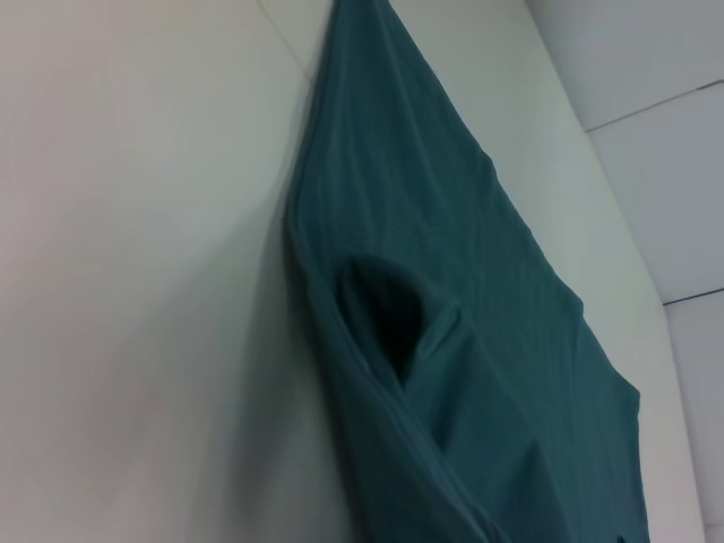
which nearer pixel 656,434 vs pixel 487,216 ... pixel 487,216
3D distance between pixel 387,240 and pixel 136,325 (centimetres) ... 16.6
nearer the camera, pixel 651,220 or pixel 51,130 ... pixel 51,130
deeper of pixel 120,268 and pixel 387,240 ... pixel 387,240
